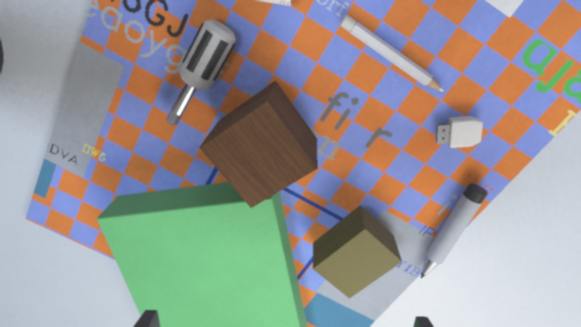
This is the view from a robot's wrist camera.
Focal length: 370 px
Measured from the camera, the closer of the block at [355, 252] and the screwdriver at [202, 64] is the screwdriver.
Ranking the pencil at [388, 52] and the marker at [454, 226] by depth, the farther comes out as the marker.
From the viewpoint of this photo, the spot at [190, 133] is 289 mm away.
Measured point to point, the cube at [262, 145] and the marker at [454, 226] are 170 mm apart.
The distance from the screwdriver at [202, 64] to the plug at [459, 132] is 184 mm.
Looking through the camera, the plug at [459, 132] is about 267 mm away.
In this image, the depth of the cube at [262, 145] is roughly 232 mm.
Between the spot at [399, 282] and the box at [205, 257], the more distant from the lens is the spot at [399, 282].
